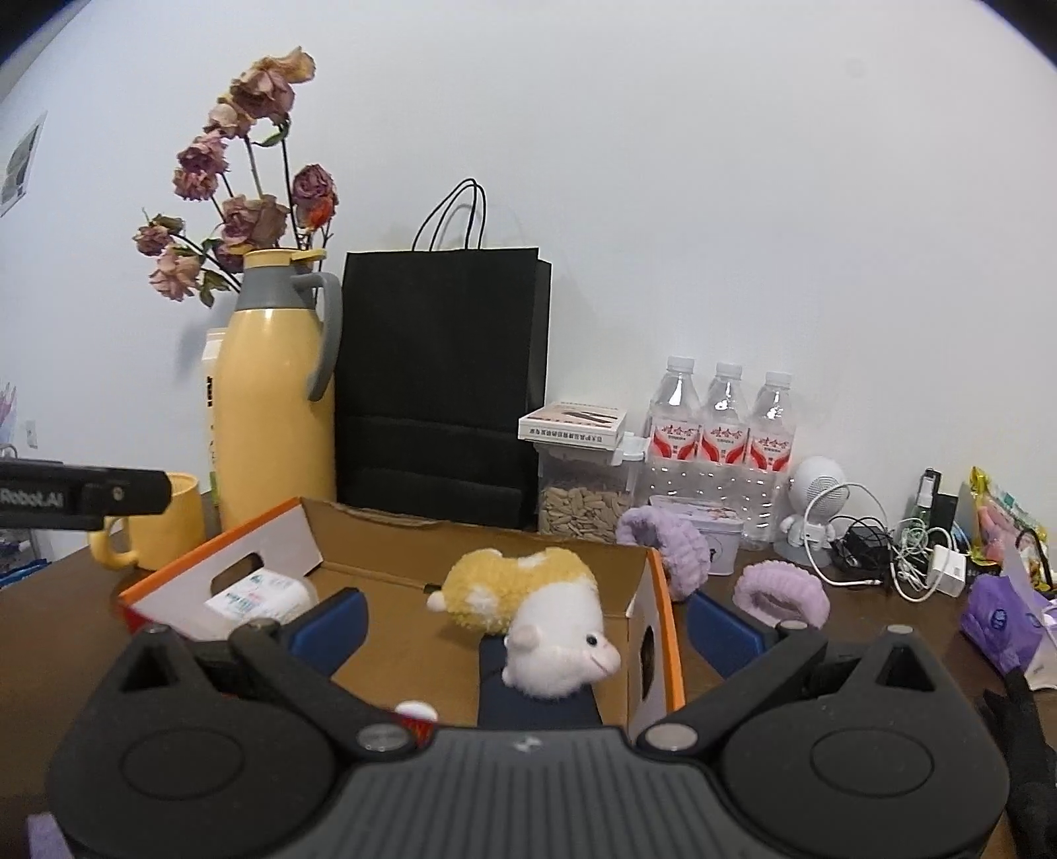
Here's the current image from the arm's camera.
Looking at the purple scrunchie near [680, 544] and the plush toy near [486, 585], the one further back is the purple scrunchie.
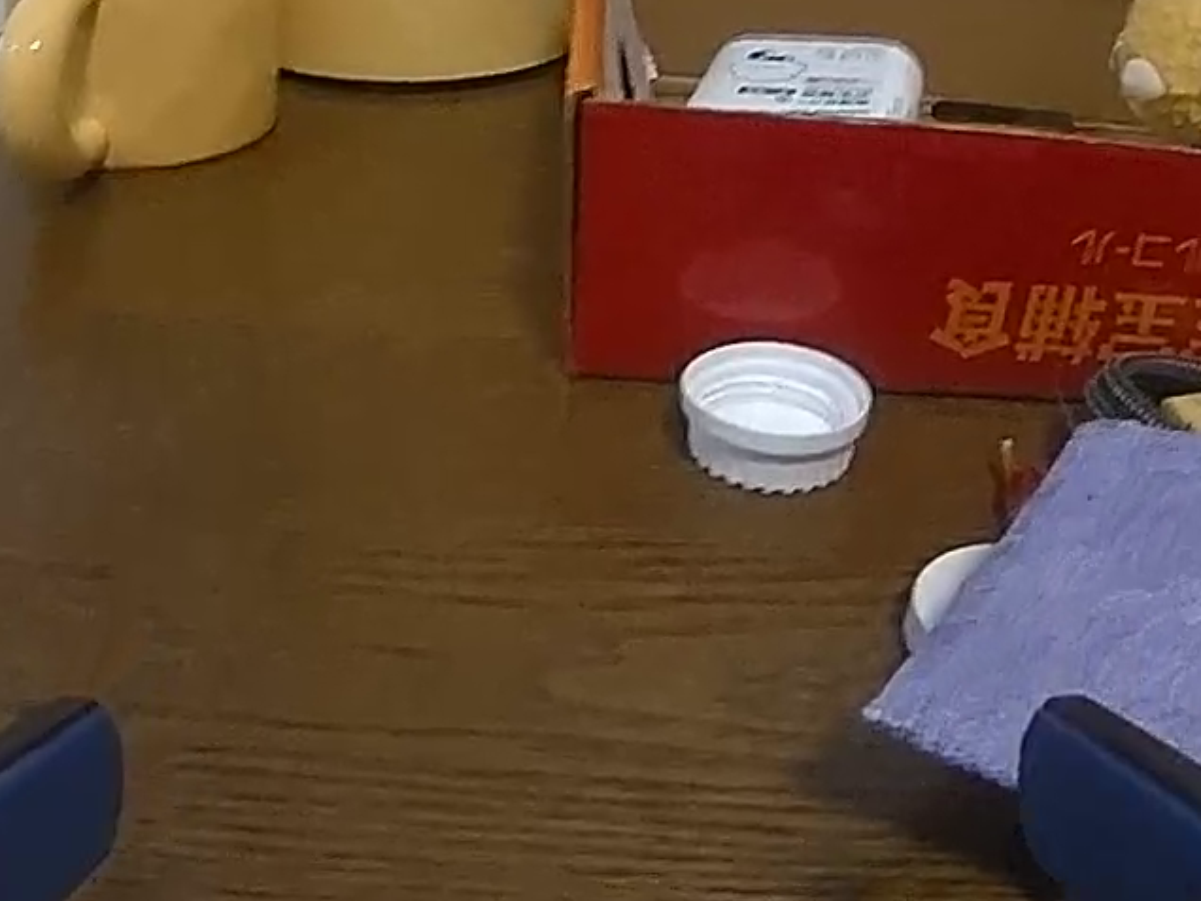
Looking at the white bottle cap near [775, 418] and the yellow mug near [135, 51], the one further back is the yellow mug.
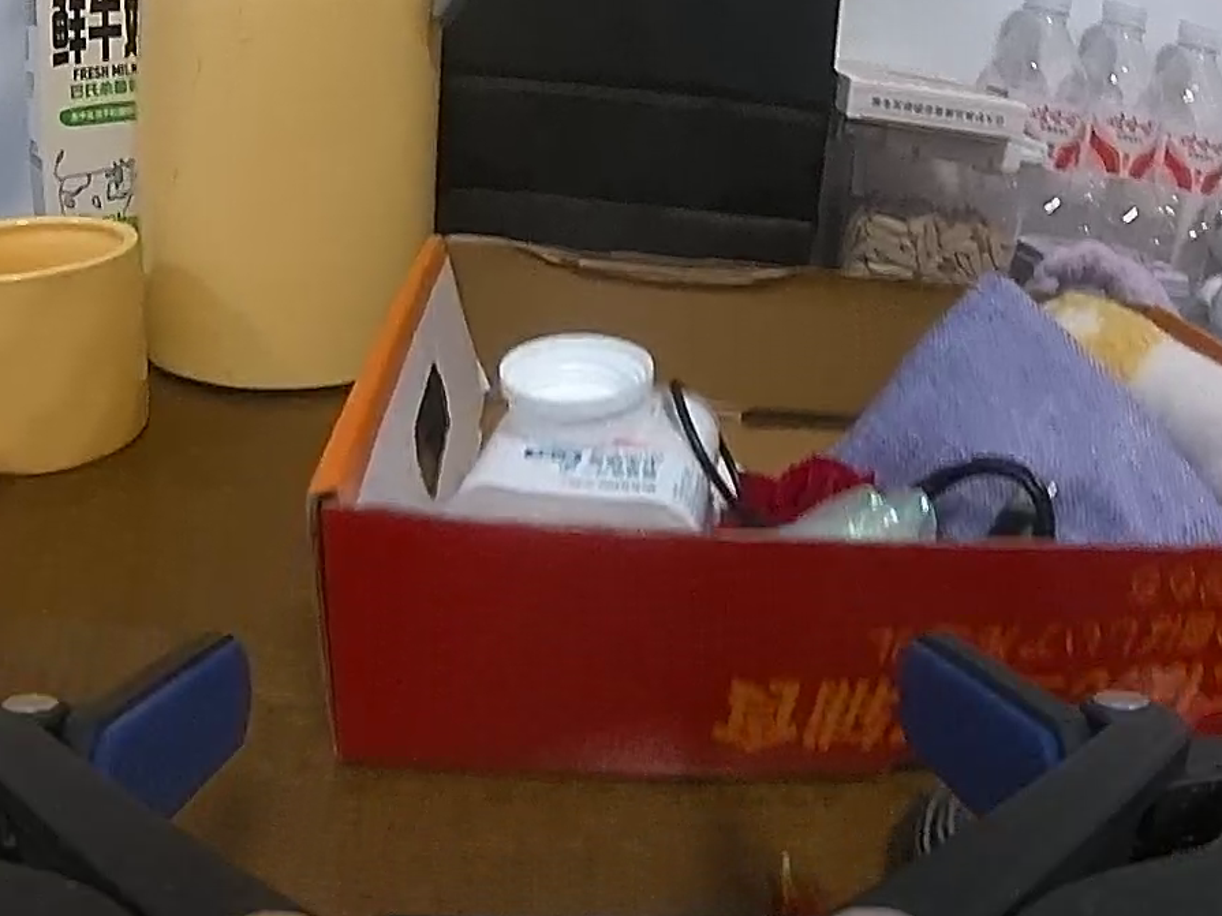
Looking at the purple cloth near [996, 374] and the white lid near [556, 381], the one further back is the purple cloth.
